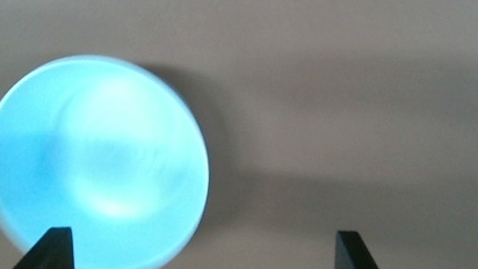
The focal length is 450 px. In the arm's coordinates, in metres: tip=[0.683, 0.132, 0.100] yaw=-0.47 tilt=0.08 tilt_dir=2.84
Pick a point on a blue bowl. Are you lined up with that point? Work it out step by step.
Blue bowl: at (94, 150)
Going straight down, the gripper lands at: (232, 154)
Gap right in the picture ≈ -0.083 m
Gap up in the picture ≈ 0.003 m
Picture right, in the arm's axes = (cos(yaw), sin(yaw)) = (cos(-0.47), sin(-0.47)) = (0.892, -0.453)
Picture up, in the arm's axes = (-sin(yaw), cos(yaw)) = (0.453, 0.892)
Move = gap right × picture right + gap up × picture up = -0.083 × (0.892, -0.453) + 0.003 × (0.453, 0.892) = (-0.073, 0.040) m
New position = tip + move = (0.683, 0.132) + (-0.073, 0.040) = (0.610, 0.172) m
Length of the move = √((-0.073)² + 0.040²) = 0.083 m
Lined up (within 0.02 m)? 0.083 ≥ 0.02, so no
